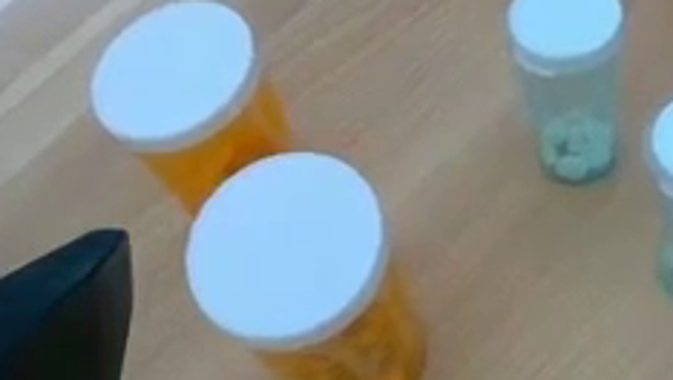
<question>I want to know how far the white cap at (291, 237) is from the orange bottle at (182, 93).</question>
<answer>2.1 inches</answer>
